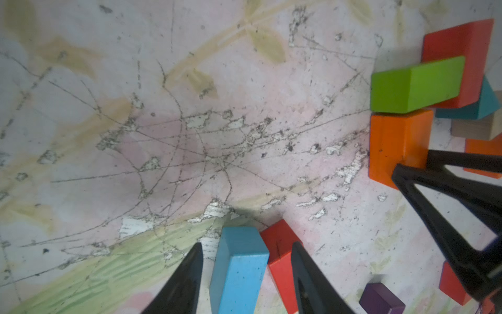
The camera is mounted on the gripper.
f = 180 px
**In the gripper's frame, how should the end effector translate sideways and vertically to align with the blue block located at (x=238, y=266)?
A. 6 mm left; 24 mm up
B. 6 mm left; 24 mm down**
B. 6 mm left; 24 mm down

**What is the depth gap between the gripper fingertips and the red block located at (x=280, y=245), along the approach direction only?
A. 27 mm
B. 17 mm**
A. 27 mm

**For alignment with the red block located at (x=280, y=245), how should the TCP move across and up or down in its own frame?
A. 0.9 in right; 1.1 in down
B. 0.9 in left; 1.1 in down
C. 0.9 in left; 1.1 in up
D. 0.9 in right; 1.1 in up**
A. 0.9 in right; 1.1 in down

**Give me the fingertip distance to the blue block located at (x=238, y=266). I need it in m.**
0.026 m.

